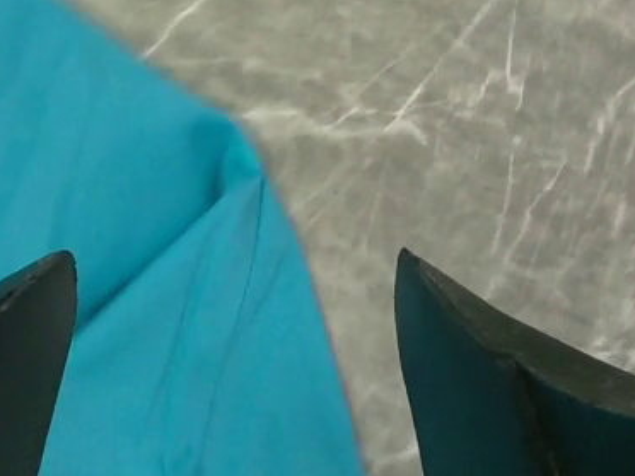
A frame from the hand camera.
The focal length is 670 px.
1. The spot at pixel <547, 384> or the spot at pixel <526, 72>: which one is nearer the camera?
the spot at pixel <547, 384>
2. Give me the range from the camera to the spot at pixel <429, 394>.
It's 12.4cm away.
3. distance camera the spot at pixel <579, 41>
Approximately 39.2cm.
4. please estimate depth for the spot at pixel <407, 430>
About 37.9cm from the camera.
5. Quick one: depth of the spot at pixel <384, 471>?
The depth is 37.7cm.
